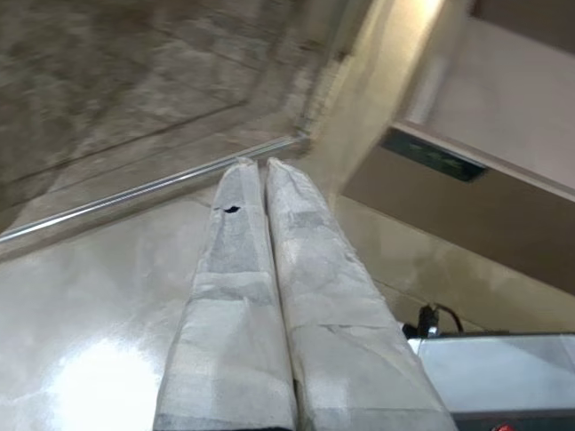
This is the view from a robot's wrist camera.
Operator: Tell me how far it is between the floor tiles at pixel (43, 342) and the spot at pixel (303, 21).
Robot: 737 millimetres
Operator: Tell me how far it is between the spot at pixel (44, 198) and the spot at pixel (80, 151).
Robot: 103 millimetres
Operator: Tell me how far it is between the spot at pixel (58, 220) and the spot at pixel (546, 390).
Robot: 736 millimetres
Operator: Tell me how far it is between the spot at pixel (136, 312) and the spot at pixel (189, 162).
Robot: 269 millimetres
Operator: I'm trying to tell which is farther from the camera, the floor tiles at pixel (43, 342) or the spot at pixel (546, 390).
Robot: The floor tiles at pixel (43, 342)
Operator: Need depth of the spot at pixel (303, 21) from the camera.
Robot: 1093 millimetres
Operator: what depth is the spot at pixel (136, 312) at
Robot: 935 millimetres
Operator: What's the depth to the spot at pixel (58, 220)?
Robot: 912 millimetres
